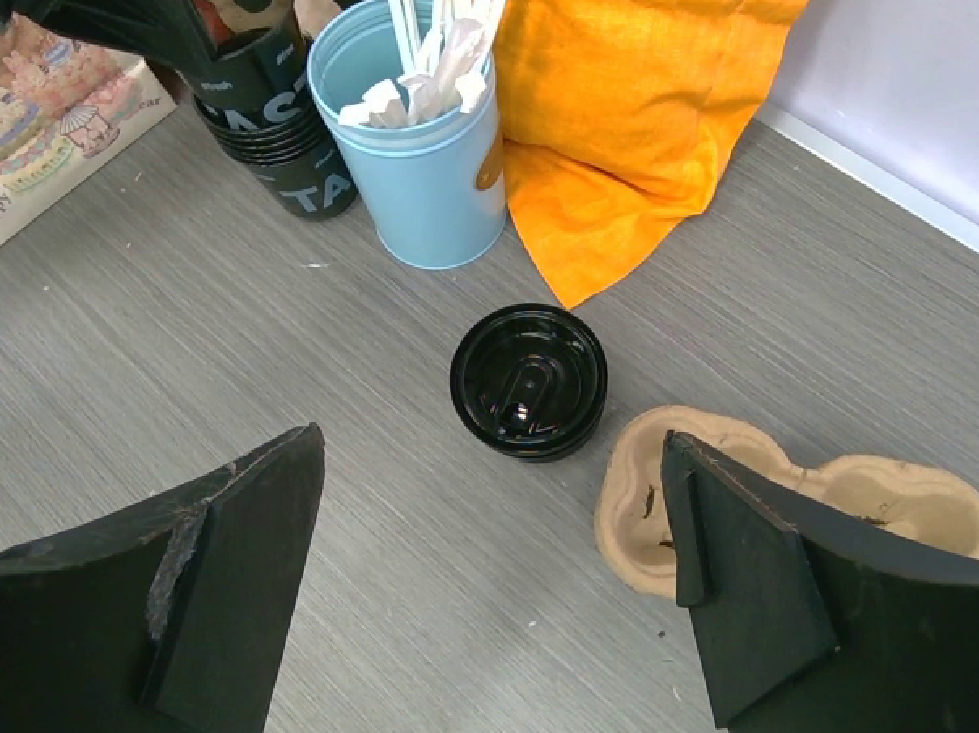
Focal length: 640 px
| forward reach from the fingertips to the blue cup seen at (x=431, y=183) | 25.5 cm. |
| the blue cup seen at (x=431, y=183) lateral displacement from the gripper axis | 4.1 cm left. |
